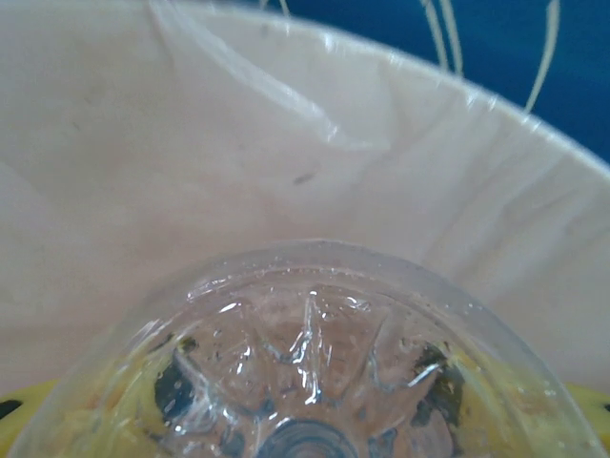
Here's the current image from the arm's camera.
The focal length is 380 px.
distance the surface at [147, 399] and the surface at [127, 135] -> About 7.2 cm.
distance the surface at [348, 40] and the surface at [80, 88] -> About 6.6 cm.
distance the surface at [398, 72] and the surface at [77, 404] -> About 9.7 cm.
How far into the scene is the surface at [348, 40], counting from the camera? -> About 8.9 cm.
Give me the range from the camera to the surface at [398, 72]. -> About 9.1 cm.
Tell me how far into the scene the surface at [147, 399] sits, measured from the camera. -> About 6.6 cm.
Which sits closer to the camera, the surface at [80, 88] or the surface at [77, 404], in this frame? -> The surface at [77, 404].
